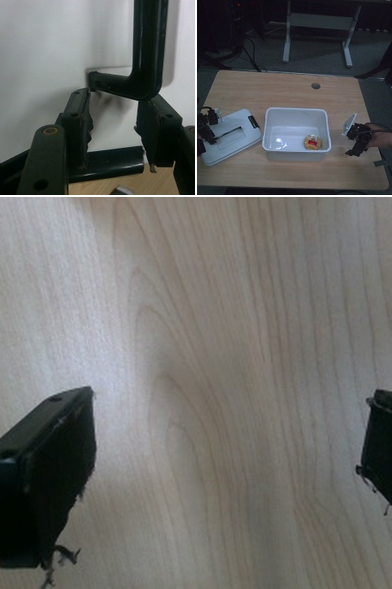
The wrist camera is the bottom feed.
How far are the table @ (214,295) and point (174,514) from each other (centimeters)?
Around 9.8 centimeters.
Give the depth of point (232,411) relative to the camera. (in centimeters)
It's 15.5 centimeters away.
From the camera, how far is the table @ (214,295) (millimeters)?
Around 149 millimeters.
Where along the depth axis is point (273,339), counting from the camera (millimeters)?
I'd estimate 151 millimeters.
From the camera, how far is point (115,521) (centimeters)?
Roughly 16.1 centimeters from the viewpoint.
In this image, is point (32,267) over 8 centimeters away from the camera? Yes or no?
yes
